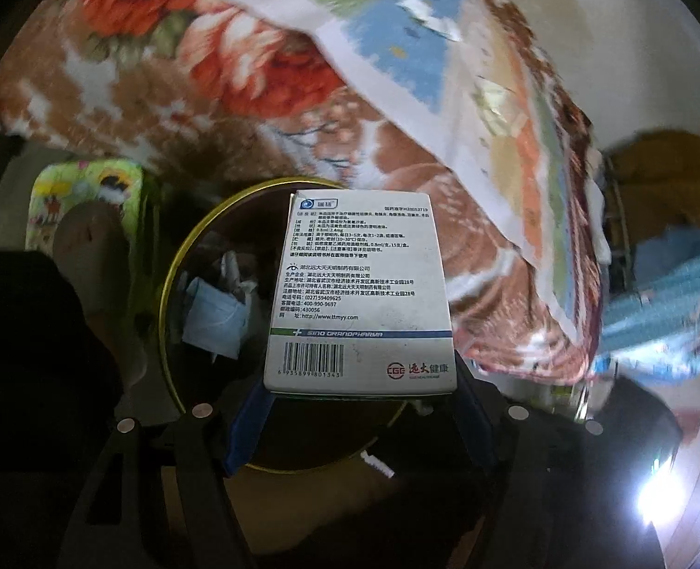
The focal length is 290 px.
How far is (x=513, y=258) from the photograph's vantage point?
304 mm

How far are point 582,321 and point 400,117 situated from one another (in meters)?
0.76

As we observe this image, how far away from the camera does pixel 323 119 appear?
17.3 centimetres

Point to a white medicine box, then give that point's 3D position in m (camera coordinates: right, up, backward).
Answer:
(361,298), at (0.004, -0.006, -0.109)

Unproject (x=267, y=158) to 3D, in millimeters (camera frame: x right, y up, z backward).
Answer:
(-65, 98, -201)

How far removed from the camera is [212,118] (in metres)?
0.17

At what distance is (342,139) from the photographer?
0.18 m

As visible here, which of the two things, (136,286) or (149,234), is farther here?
(149,234)

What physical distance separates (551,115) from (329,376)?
117.5cm

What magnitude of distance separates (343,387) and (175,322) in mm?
132

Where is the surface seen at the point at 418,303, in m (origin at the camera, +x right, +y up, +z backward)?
(0.027, -0.007, -0.109)

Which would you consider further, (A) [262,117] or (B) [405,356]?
(A) [262,117]

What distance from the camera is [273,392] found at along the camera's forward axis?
0.310 feet

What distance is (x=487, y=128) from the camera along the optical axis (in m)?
0.29

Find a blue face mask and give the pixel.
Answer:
[213,317]

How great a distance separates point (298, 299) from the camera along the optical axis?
0.11 m

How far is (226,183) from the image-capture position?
0.834ft

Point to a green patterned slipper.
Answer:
(78,187)

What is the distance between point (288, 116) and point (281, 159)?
0.04 metres

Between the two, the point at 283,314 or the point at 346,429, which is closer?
the point at 283,314
